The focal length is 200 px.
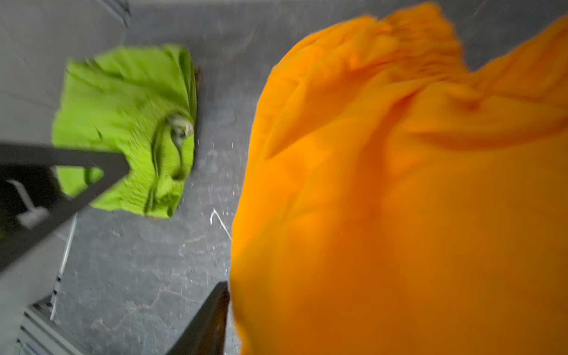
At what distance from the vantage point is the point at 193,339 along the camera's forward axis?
0.06 meters

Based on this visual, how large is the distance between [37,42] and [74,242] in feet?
1.31

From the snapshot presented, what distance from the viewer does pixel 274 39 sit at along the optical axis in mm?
354

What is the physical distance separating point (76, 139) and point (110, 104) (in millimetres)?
111

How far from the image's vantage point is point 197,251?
1.151 feet

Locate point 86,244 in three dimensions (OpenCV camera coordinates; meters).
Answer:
(-0.431, 0.137, 0.420)

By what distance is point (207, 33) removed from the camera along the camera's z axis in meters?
0.39

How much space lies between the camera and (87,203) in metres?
0.12

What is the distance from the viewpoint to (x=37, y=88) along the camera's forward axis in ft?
1.31

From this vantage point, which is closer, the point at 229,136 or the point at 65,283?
the point at 229,136

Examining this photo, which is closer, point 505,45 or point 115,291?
point 505,45

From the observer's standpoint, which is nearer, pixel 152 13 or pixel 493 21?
pixel 493 21

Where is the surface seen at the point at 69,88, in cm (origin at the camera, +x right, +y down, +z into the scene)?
(-38.6, -15.1, 34.3)

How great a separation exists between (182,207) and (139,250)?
124 mm

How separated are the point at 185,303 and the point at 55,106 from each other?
504mm

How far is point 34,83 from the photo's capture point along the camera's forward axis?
1.293 feet

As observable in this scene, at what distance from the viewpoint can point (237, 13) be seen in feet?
1.25
